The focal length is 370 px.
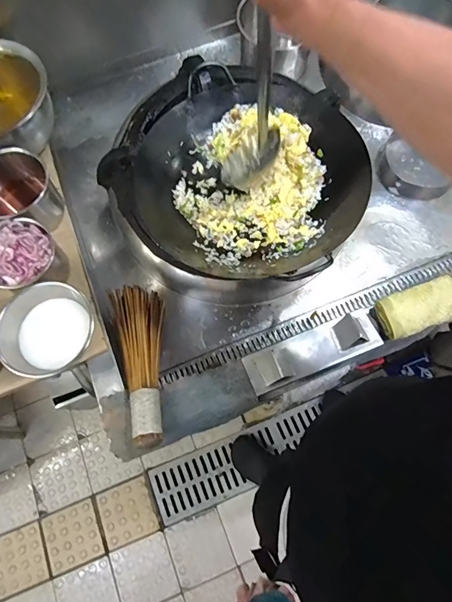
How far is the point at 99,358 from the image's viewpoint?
2.338 ft

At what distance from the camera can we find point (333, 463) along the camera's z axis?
1.890ft

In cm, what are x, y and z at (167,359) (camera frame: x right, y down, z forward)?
(-11.9, 12.0, 76.8)

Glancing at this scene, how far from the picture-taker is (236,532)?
4.199 ft

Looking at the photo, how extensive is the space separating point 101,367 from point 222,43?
2.866 feet

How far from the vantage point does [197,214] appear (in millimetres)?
758

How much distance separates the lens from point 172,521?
4.221ft

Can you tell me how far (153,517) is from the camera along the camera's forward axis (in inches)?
50.93

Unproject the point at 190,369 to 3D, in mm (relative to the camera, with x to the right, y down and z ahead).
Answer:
(-73, 139, 760)

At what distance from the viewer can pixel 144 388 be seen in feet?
2.140

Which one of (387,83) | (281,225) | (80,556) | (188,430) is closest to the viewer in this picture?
(387,83)

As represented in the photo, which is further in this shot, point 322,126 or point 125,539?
point 125,539

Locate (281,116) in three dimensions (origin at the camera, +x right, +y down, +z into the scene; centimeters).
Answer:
(11.5, -38.4, 77.7)

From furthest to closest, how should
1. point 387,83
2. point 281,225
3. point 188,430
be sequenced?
point 281,225 → point 188,430 → point 387,83

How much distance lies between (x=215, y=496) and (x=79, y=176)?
1114 mm

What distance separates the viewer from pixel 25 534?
1.277 metres

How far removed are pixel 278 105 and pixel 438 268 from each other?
0.487m

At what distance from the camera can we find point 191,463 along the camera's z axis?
1355 millimetres

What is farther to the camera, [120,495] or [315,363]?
[120,495]

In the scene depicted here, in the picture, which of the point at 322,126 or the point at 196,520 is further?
the point at 196,520

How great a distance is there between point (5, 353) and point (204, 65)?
0.668 metres

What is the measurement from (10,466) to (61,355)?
964 millimetres

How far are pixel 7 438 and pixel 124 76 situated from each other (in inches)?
48.87
